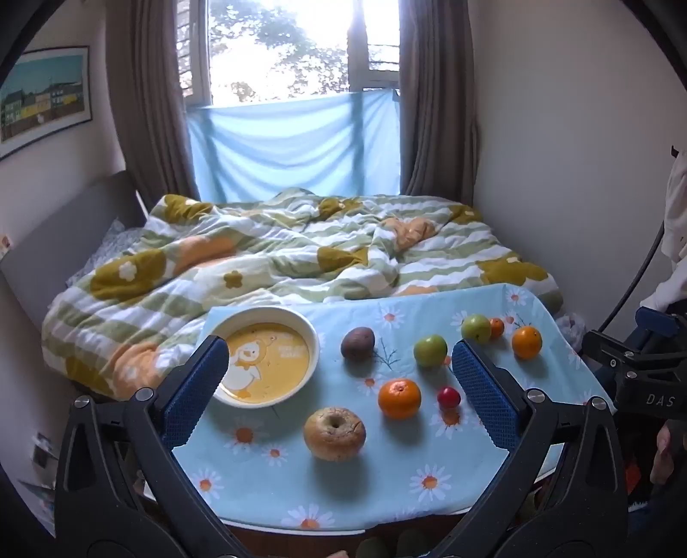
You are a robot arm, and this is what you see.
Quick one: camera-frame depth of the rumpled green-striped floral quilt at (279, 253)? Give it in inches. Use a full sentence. The scene depth at the rumpled green-striped floral quilt at (279, 253) is 36.3 inches.
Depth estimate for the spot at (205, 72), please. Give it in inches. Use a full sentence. From the lens, the spot at (205, 72) is about 43.9 inches away.
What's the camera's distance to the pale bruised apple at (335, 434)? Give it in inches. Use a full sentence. The picture puts the pale bruised apple at (335, 434) at a depth of 9.6 inches.
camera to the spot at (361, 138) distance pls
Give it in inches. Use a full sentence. Looking through the camera, the spot at (361, 138) is about 57.5 inches away.
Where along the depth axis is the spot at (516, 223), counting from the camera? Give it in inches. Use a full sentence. The depth of the spot at (516, 223) is 40.4 inches.
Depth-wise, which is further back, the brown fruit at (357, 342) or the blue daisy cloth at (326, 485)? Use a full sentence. Ranking the brown fruit at (357, 342) and the blue daisy cloth at (326, 485) by depth, the farther comes out as the brown fruit.
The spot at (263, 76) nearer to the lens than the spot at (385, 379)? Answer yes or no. No
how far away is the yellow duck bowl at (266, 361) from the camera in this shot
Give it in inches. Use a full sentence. The yellow duck bowl at (266, 361) appears at a camera distance of 15.2 inches.
